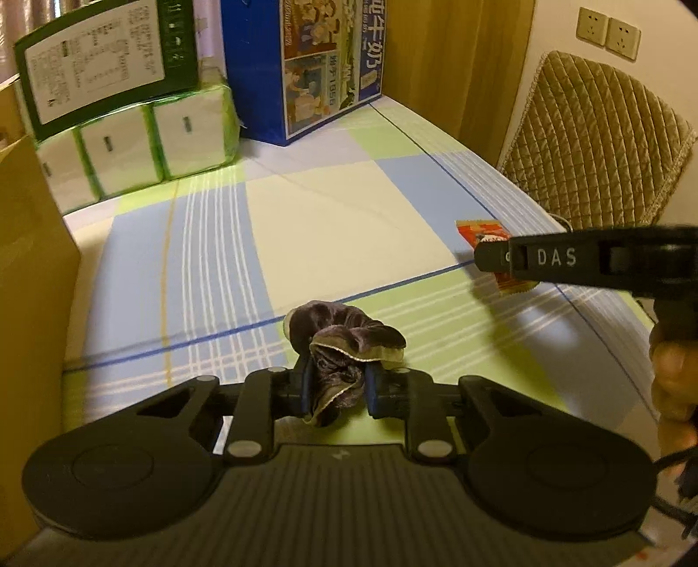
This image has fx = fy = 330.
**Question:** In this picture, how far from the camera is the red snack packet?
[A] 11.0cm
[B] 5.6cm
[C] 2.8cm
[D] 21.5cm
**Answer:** D

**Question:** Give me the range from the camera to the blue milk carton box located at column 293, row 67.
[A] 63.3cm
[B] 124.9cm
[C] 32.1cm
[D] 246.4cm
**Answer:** C

